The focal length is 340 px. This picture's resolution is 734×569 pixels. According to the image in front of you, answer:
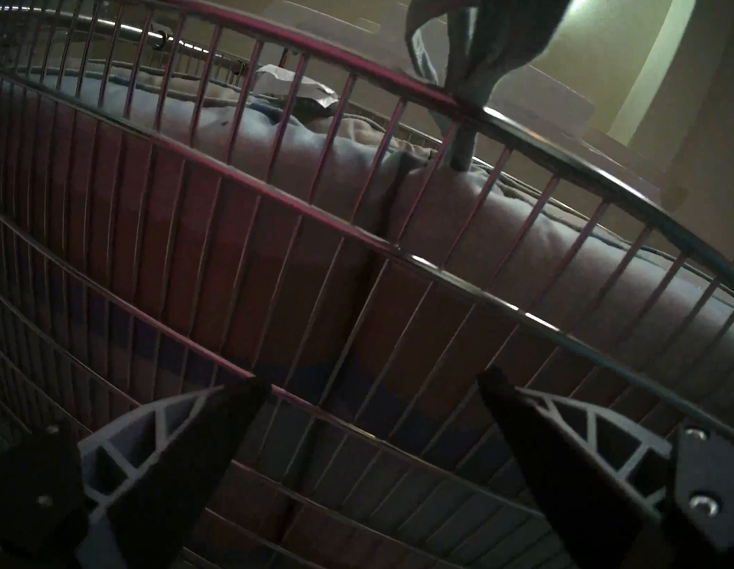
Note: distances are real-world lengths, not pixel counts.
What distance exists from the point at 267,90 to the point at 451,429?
230 millimetres

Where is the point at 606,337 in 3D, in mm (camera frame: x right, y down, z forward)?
(97, 21, 127)

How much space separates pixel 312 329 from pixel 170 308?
81mm

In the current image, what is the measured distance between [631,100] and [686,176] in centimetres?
47.2

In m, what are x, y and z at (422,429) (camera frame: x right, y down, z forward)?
(0.028, 0.072, 0.166)

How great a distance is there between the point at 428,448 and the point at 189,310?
14.3cm

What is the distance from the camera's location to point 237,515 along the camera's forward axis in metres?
0.236

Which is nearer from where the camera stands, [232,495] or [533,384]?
[533,384]

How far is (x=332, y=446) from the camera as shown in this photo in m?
0.186

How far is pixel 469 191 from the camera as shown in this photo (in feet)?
0.475

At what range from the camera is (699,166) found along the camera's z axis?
4.409ft

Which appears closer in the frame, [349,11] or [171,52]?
[171,52]

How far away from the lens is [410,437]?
6.66 inches

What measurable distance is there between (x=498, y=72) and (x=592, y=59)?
2.125 metres

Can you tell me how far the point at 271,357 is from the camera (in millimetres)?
173

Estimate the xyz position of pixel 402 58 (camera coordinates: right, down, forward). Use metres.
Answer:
(0.074, -0.488, 0.698)

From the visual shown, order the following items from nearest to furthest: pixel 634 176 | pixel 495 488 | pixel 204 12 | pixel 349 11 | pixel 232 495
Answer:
pixel 204 12 → pixel 495 488 → pixel 232 495 → pixel 634 176 → pixel 349 11

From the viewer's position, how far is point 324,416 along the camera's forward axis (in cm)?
17.2

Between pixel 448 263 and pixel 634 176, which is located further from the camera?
pixel 634 176

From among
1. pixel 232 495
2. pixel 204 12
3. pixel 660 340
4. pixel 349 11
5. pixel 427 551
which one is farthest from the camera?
pixel 349 11

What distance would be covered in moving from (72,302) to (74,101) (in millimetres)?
125

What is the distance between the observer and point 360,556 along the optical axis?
220mm

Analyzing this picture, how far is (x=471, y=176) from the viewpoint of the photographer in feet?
0.489
